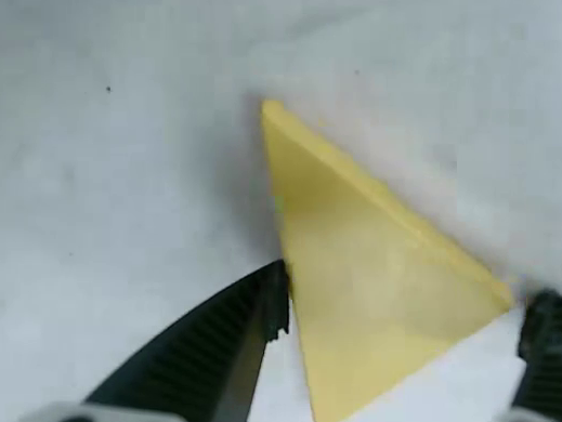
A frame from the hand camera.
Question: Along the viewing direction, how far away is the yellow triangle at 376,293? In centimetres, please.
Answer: About 11.7 cm from the camera.

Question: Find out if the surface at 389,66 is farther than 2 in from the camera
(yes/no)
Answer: yes

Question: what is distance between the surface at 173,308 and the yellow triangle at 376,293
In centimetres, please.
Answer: ~5.6 cm

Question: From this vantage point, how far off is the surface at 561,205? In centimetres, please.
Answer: Maybe 9.7 cm.

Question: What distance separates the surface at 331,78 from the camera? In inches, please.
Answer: Maybe 3.7 in.

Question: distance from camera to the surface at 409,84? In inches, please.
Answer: About 3.6 in.

